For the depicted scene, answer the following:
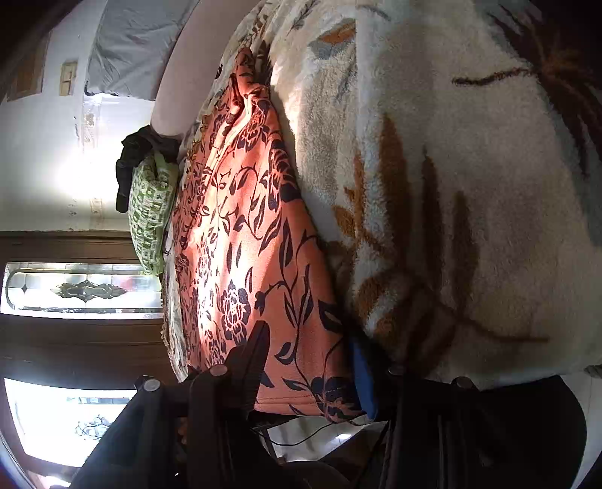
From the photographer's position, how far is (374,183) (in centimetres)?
8.1

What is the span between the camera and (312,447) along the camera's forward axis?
772 millimetres

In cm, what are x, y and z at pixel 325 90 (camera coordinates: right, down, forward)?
(1.4, -12.1, 12.6)

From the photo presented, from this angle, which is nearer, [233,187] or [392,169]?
[392,169]

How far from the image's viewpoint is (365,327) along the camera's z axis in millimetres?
97

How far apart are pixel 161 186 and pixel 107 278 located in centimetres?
93.0

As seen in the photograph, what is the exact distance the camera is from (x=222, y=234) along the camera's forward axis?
0.845 feet

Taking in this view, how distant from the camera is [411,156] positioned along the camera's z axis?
0.074 meters

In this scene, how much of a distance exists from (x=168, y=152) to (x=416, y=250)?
0.820m

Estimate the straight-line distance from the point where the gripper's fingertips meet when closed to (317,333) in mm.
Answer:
9

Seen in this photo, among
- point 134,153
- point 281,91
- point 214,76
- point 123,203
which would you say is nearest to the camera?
point 281,91

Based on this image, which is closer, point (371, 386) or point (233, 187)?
point (371, 386)

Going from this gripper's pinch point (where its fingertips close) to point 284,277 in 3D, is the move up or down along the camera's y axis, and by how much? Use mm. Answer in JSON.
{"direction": "up", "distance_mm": 28}

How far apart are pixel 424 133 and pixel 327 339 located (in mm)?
105

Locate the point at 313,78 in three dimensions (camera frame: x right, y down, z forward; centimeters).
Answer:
(0.6, -14.3, 13.5)

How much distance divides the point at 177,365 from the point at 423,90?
0.850 meters

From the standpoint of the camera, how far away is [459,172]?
0.219 ft

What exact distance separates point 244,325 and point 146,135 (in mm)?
804

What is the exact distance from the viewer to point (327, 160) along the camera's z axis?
0.413 feet

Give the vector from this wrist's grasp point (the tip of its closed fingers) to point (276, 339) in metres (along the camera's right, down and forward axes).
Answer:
(-0.022, 0.017, 0.032)

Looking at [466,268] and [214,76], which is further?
[214,76]

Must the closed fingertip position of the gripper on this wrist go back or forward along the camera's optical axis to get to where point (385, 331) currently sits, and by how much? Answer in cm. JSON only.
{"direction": "back", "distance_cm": 3.9}

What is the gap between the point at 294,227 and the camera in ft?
0.436

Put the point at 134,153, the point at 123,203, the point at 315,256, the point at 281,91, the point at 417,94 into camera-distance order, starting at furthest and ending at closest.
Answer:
the point at 123,203 → the point at 134,153 → the point at 281,91 → the point at 315,256 → the point at 417,94

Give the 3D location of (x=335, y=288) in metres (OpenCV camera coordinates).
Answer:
(0.016, 0.012, 0.123)

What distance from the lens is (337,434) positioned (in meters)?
0.671

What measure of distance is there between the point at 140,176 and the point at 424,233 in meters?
0.865
